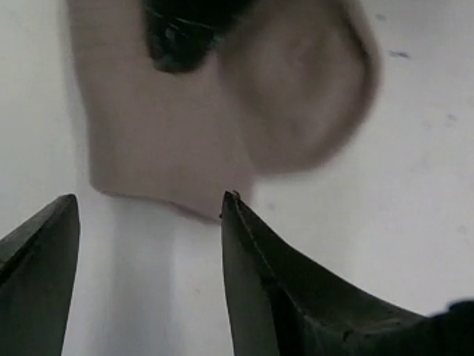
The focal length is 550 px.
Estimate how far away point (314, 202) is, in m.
0.22
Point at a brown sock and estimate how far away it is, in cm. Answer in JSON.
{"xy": [299, 57], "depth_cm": 20.2}
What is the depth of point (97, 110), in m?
0.20
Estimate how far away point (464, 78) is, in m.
0.21
